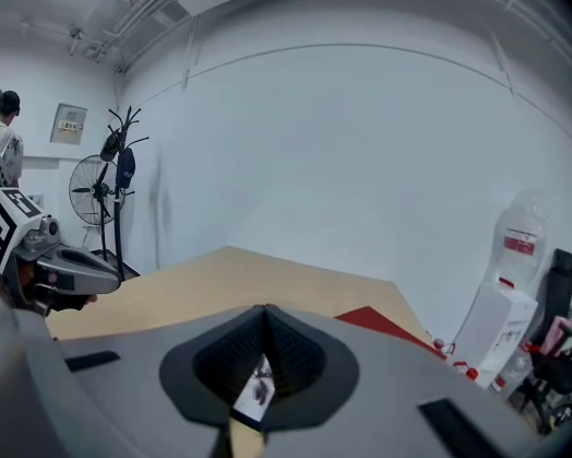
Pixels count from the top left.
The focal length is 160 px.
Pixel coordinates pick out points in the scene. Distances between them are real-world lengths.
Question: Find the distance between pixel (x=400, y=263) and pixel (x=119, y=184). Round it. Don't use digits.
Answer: one hundred eighty-seven centimetres

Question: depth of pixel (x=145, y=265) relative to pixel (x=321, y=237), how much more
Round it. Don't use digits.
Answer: fifty-three centimetres

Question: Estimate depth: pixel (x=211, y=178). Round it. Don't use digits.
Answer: one hundred four centimetres

